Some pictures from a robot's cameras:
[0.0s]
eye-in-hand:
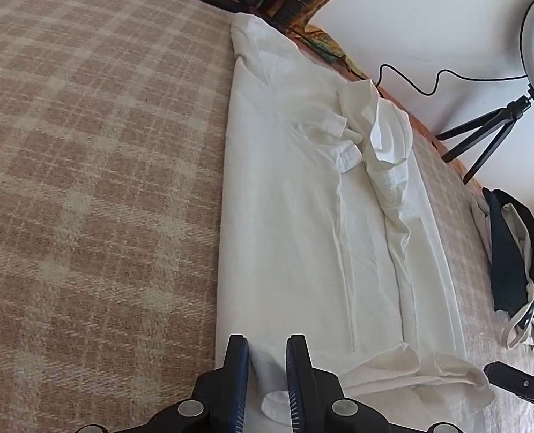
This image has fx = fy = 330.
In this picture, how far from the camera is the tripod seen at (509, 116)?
43.7 cm

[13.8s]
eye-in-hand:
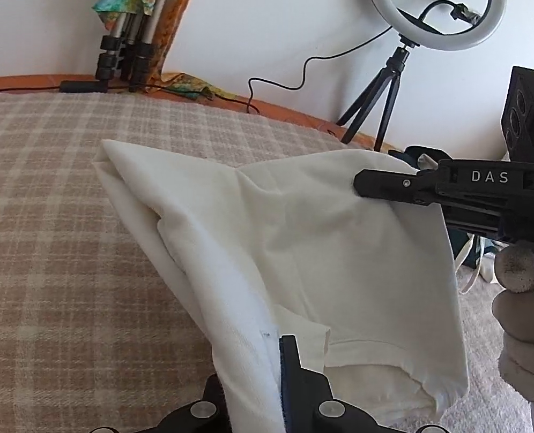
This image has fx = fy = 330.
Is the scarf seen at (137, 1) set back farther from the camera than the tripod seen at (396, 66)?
no

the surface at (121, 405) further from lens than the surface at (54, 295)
no

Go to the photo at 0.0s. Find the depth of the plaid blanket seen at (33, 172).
12.9 cm

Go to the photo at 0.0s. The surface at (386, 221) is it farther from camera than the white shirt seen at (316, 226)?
yes

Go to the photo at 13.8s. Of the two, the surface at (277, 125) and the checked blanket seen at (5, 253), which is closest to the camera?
the checked blanket seen at (5, 253)

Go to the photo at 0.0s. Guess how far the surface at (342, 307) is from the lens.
18.2 cm

